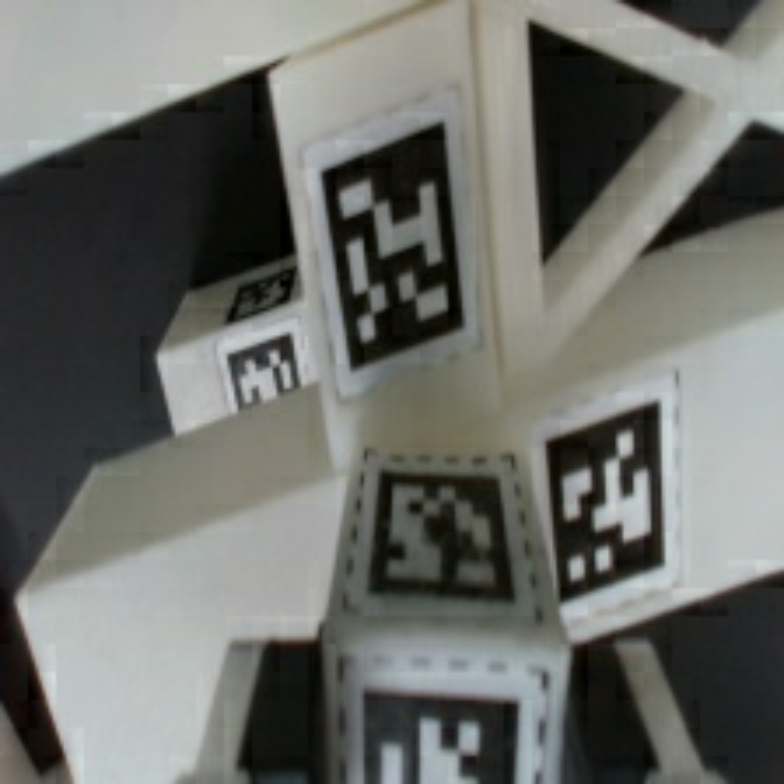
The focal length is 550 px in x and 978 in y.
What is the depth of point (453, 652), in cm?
6.5
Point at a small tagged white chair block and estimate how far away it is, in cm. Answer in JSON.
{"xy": [446, 652], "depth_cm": 6.5}
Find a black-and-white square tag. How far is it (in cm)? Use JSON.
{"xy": [386, 197], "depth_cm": 9.0}
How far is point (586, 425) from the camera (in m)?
0.099
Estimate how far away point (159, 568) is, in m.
0.100
